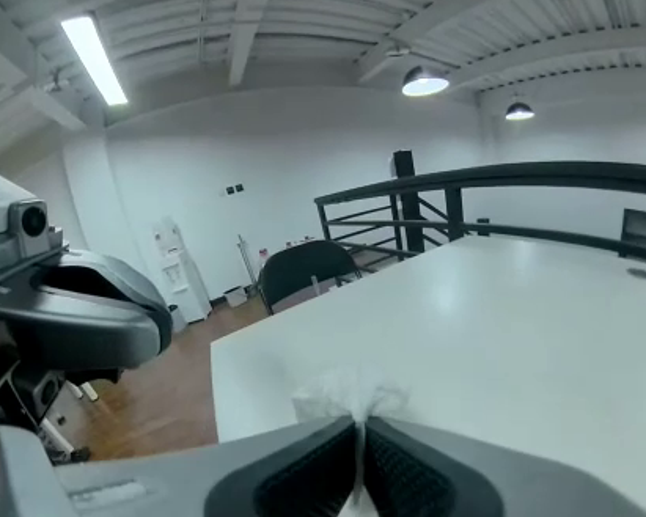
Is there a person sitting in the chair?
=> No, the chair is empty.
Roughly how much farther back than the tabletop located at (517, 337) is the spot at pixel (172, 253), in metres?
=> 2.3 m
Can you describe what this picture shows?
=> A gripper holds a thin, whitish see-through material over a white table in a white-walled room with a dark chair, black railings and ceiling lamps.
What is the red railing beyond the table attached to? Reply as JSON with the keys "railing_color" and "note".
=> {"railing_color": "black", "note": "The railing is black, not red, and what it is attached to isn't clear from this view."}
